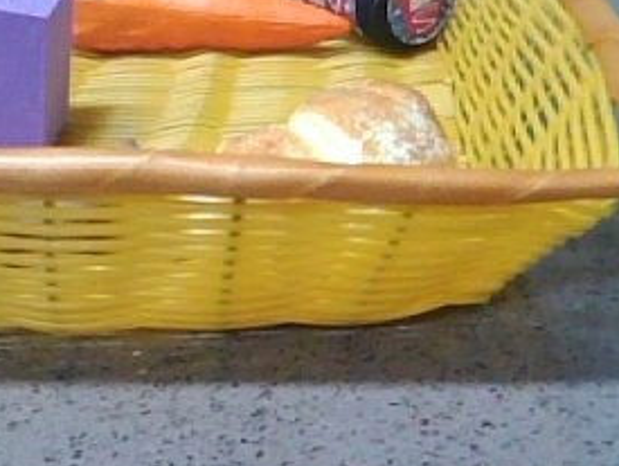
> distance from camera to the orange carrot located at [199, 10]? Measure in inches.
Depth: 20.6 in.
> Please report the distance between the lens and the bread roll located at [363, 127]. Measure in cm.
30.8 cm, roughly.
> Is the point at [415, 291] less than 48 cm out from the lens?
Yes
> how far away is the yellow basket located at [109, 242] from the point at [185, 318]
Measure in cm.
Around 3.9 cm.
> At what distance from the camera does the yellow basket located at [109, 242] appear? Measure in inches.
I'd estimate 10.6 in.
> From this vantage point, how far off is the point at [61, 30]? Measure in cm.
Close to 41.9 cm.
